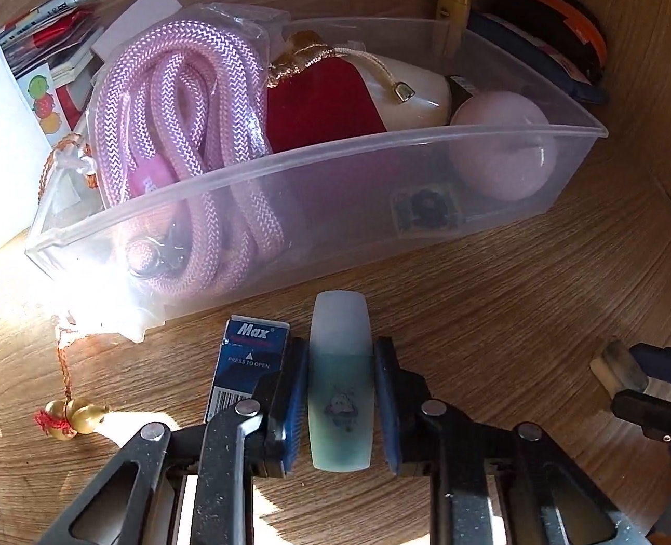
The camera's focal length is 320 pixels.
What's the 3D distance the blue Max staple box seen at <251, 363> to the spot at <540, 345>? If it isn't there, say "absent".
0.131 m.

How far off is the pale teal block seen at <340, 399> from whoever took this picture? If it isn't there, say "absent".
0.103 m.

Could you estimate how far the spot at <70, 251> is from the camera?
0.071 m.

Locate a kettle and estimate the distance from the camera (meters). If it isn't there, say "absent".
absent

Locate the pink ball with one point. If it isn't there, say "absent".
<503, 150>

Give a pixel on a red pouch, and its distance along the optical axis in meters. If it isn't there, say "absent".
<321, 103>, 0.128 m

